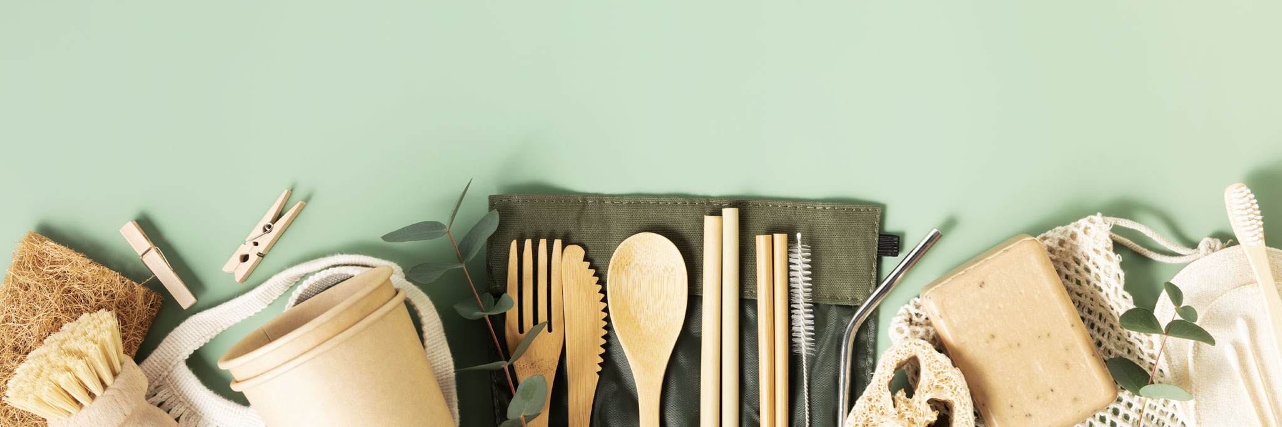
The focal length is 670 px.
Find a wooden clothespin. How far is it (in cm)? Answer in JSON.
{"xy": [261, 237], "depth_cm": 37.2}
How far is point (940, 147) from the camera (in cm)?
36.8
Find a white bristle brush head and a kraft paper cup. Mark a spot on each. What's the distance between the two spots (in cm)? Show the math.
White bristle brush head: at (800, 297), depth ≈ 36.8 cm
Kraft paper cup: at (309, 323), depth ≈ 28.4 cm
Gap across the image ≈ 22.8 cm
Depth gap = 36.8 - 28.4 = 8.4 cm
Total distance = sqrt(gap across the image^2 + depth gap^2) = sqrt(22.8^2 + 8.4^2) = 24.3 cm
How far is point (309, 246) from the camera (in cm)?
37.9
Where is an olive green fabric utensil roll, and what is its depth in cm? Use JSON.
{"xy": [686, 234], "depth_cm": 37.6}
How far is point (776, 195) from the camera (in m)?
0.376
